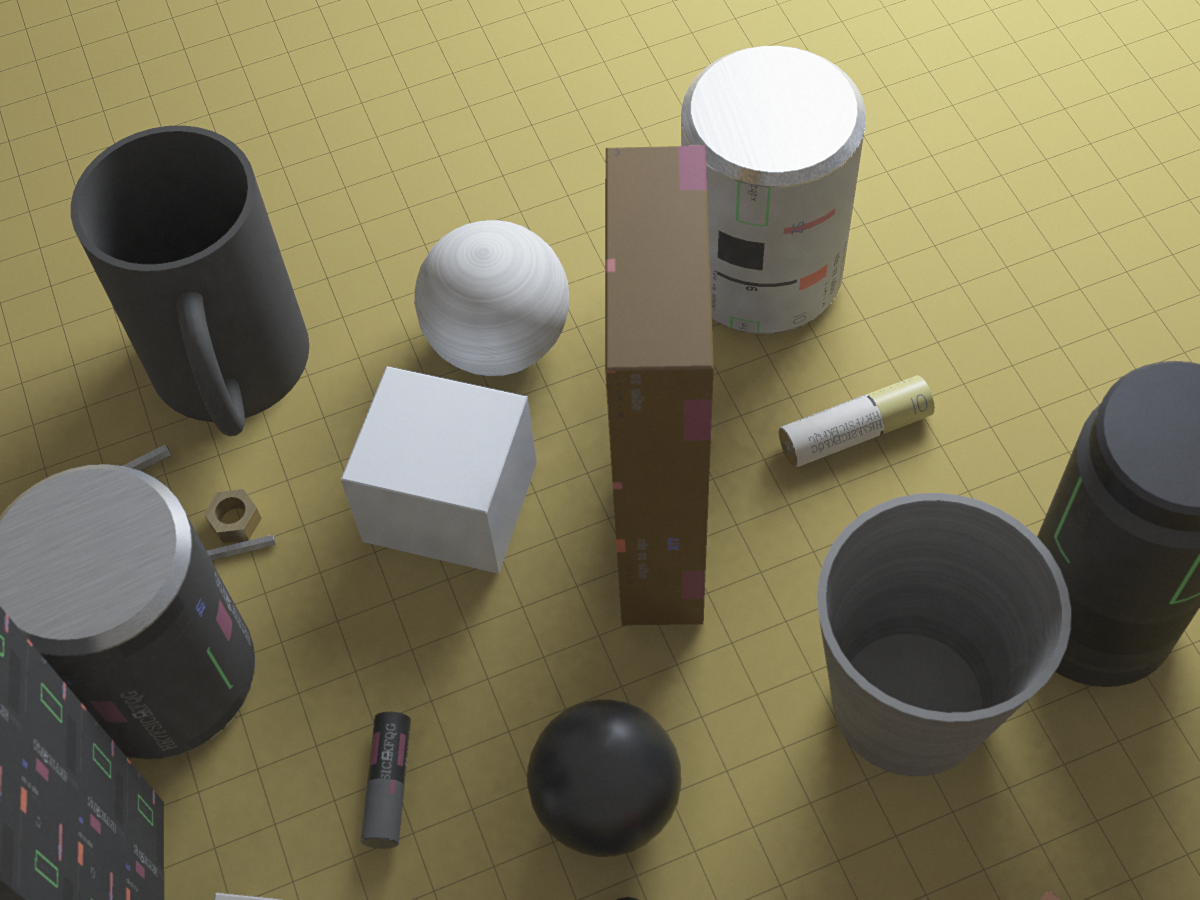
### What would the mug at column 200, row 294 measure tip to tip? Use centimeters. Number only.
13.0

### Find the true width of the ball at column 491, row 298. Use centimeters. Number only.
6.5

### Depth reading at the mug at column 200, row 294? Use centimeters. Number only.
64.4

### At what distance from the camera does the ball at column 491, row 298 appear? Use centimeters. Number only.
67.5

